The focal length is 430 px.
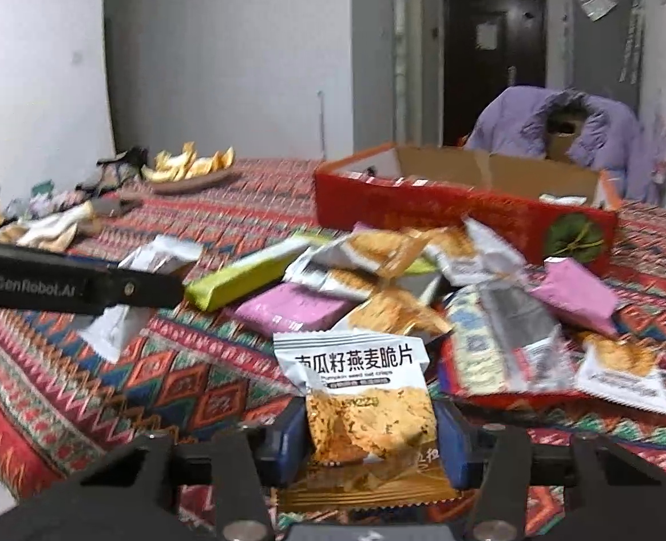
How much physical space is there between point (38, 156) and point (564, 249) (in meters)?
2.867

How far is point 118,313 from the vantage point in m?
0.191

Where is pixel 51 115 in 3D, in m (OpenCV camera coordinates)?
(-1.833, -1.034, 2.182)

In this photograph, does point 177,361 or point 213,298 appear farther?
point 213,298

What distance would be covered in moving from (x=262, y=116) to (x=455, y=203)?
3127 millimetres

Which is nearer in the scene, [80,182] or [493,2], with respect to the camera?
[80,182]

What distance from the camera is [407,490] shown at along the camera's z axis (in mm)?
117

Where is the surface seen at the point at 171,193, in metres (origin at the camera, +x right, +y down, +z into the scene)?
(-0.300, -0.146, 0.743)

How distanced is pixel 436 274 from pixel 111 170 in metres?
2.509

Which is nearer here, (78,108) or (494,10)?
(78,108)

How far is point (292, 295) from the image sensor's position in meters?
0.319

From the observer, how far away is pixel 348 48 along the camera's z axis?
2.676 meters

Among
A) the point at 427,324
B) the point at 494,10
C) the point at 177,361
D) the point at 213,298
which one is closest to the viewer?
the point at 427,324

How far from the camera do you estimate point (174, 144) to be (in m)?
3.784

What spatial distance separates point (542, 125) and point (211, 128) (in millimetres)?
3017

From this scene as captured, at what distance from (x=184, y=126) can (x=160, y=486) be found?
4057mm

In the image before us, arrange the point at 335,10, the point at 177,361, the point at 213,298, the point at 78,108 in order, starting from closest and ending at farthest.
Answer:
the point at 177,361 < the point at 213,298 < the point at 78,108 < the point at 335,10

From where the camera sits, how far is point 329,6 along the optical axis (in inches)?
102.12

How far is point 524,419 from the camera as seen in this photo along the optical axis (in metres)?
0.209

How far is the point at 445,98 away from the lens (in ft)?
14.926

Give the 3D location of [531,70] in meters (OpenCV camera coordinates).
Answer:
(2.098, -2.252, 3.941)

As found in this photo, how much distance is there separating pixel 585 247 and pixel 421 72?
4.227 m

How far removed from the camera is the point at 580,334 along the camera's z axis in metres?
0.268
